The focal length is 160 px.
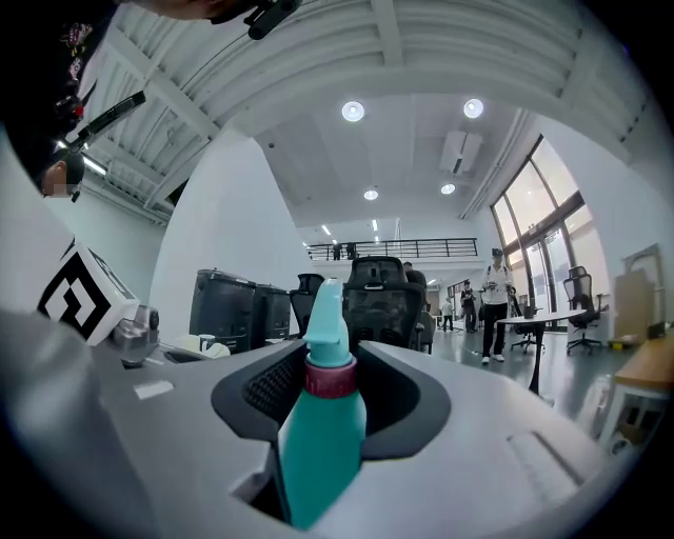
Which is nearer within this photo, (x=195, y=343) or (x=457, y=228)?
(x=195, y=343)

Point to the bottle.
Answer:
(324,422)

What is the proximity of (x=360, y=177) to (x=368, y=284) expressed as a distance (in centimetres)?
524.4

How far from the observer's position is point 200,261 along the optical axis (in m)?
0.909

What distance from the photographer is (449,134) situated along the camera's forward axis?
272.1 centimetres

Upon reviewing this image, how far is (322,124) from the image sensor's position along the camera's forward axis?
338.8 centimetres

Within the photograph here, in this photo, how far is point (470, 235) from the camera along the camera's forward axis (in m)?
4.865

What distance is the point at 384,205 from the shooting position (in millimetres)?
6012

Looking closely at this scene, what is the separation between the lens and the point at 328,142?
12.827ft

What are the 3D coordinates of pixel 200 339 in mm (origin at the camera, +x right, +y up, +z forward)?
(-553, -299, 498)

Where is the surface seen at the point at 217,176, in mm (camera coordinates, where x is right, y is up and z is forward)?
(-960, 726, 1008)

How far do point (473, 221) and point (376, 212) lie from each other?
383.8cm

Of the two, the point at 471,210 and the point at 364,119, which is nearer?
the point at 364,119

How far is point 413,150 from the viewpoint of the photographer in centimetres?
364.5

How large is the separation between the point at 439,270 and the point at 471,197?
9.187ft

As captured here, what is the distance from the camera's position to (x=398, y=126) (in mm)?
3121

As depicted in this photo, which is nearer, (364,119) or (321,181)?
(364,119)

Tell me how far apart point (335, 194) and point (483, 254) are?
231.25 inches
